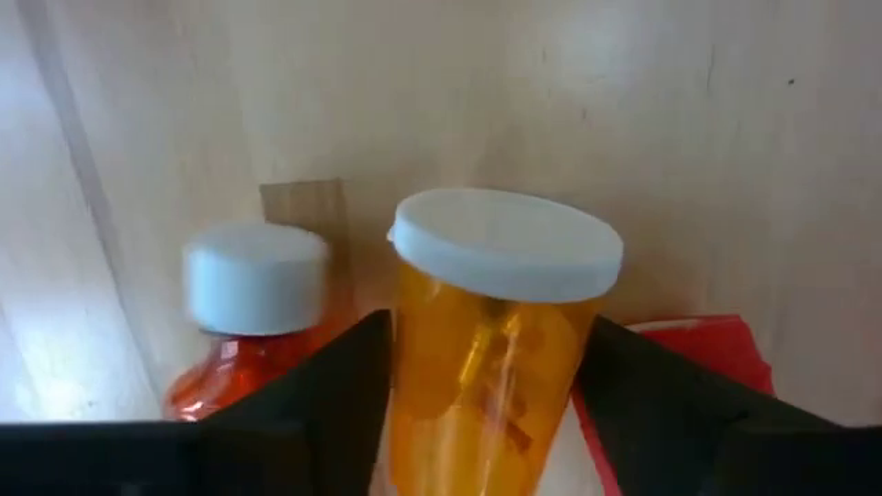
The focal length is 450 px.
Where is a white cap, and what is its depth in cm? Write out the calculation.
Pixel: (510, 245)
Opposite edges: (394, 223), (620, 268)
Apparent span = sqrt((620 - 394)^2 + (268 - 223)^2) = 230 px
Actual span: about 4.6 cm
Depth = focal length * actual span / apparent span = 450 * 4.6 / 230 = 9.0 cm
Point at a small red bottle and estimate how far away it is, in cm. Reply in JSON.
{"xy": [255, 262], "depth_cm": 9.6}
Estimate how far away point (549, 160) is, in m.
0.105
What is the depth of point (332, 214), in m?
0.113
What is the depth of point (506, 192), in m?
0.108
